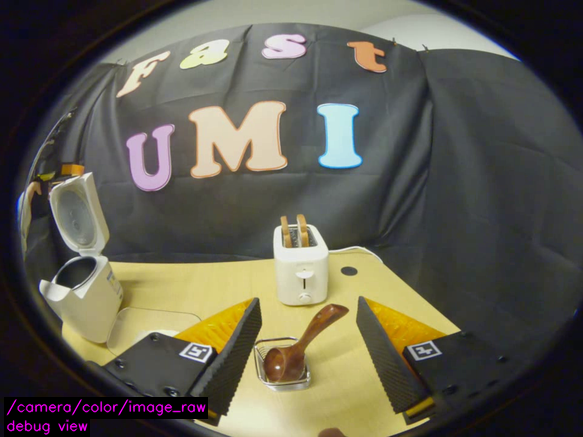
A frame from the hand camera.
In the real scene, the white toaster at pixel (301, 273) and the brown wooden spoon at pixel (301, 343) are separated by one hundred ninety-five millimetres, point to point.
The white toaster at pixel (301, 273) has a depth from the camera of three hundred ninety-nine millimetres.
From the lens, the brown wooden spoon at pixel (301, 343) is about two hundred fourteen millimetres away.
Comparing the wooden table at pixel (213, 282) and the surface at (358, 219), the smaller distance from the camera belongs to the wooden table at pixel (213, 282).
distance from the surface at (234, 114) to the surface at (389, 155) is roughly six hundred forty-five millimetres
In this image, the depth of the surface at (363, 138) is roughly six hundred ninety-four millimetres.
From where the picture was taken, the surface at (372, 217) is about seven hundred sixty-eight millimetres away.
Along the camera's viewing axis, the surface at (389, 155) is six hundred ninety-eight millimetres out.
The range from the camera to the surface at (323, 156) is seven hundred eight millimetres.
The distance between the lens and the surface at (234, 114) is six hundred twenty-six millimetres.
